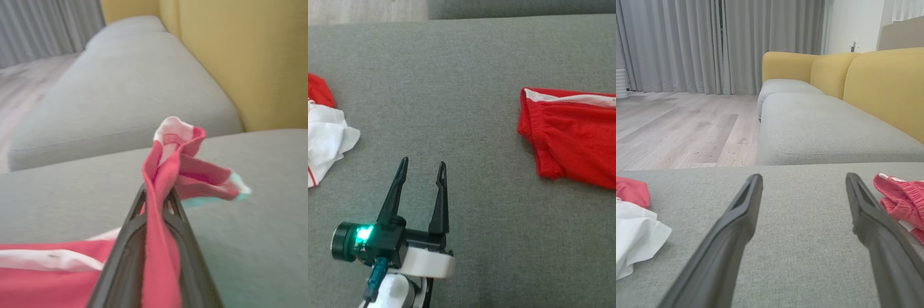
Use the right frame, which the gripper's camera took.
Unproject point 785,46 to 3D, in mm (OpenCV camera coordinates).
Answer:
(257, -1718, 3410)

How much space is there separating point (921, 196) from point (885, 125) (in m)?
0.720

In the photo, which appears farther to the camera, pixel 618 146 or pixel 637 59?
pixel 637 59

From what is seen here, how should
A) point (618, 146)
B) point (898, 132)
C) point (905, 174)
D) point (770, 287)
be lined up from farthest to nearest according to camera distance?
1. point (618, 146)
2. point (898, 132)
3. point (905, 174)
4. point (770, 287)

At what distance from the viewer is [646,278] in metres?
0.197

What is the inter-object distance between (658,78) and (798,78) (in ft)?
7.413

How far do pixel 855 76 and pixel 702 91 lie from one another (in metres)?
2.838

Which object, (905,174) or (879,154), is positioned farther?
(879,154)

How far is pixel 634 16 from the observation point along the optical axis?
3.223 metres

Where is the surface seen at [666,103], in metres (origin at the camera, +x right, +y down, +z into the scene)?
(-1.253, -0.623, 2.810)

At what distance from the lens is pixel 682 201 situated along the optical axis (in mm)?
304

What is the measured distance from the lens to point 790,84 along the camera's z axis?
6.788 ft

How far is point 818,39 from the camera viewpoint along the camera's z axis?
11.121 feet

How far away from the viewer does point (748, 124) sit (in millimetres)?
2035

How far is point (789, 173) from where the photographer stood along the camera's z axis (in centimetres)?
38.8

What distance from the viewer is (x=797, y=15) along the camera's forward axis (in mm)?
3240

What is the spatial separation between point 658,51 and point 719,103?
1.417 meters

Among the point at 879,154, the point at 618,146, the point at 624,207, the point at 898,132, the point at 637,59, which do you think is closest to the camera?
the point at 624,207

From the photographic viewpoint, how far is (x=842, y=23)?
241.4 cm

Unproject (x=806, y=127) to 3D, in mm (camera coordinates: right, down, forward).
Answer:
(128, -90, 713)

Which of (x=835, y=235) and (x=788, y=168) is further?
(x=788, y=168)

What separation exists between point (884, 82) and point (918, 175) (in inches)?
31.88

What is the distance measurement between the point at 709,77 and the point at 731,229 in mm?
3817
